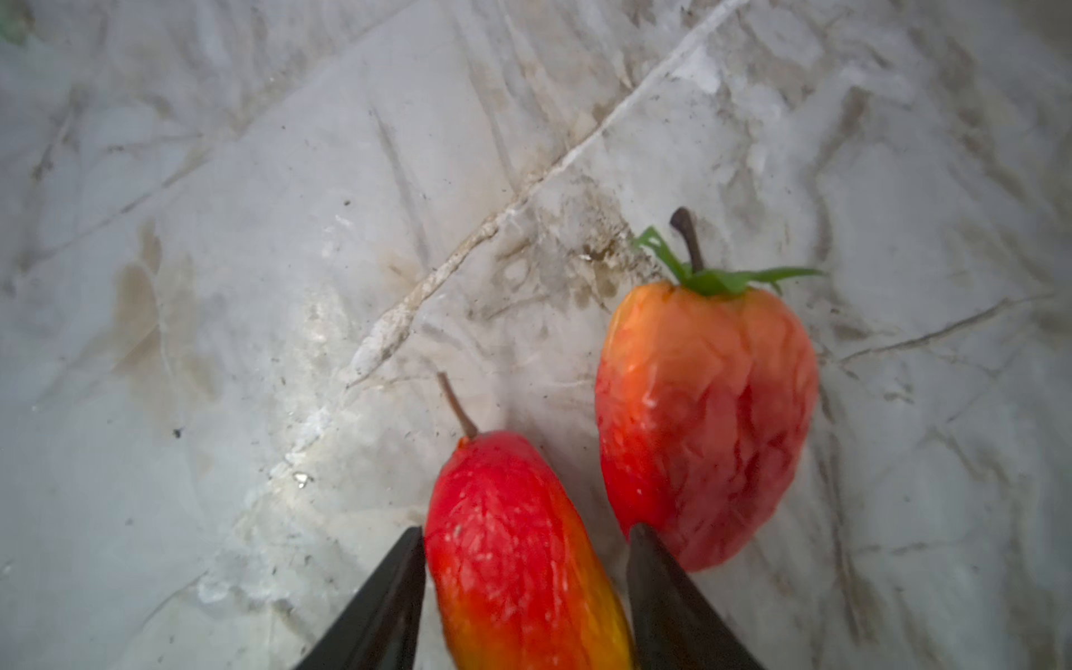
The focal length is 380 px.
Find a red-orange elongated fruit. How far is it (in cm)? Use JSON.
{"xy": [530, 608], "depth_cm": 7.6}
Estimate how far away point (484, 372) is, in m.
0.12
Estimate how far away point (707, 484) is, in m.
0.08
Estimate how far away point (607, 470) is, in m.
0.09
